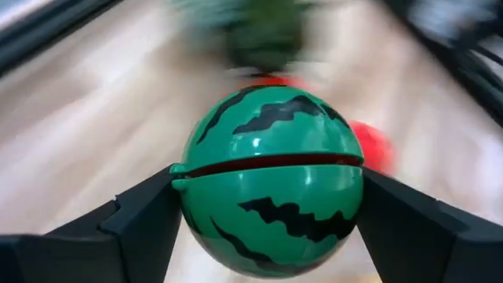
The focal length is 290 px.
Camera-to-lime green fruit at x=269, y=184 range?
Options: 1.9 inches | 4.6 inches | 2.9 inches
2.9 inches

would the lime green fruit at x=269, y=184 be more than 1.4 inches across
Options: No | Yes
Yes

